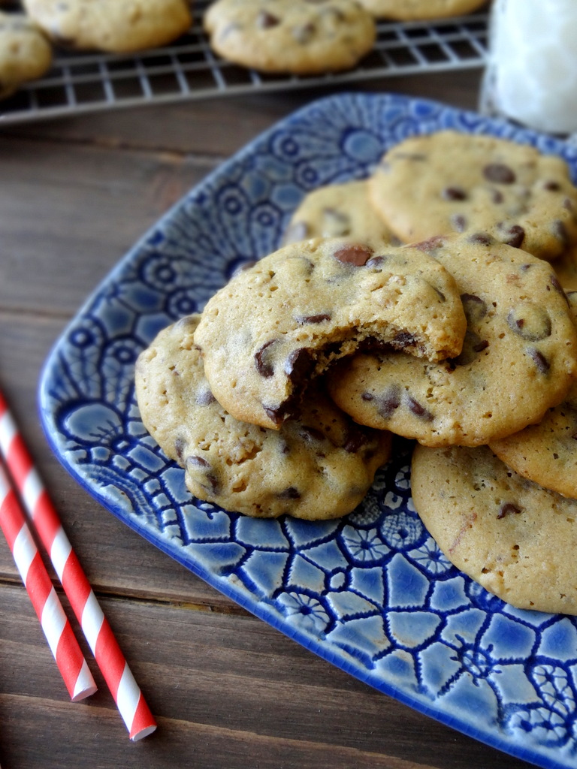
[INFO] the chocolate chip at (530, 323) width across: 1.1 cm.
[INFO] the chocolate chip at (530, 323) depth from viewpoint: 29.0 cm.
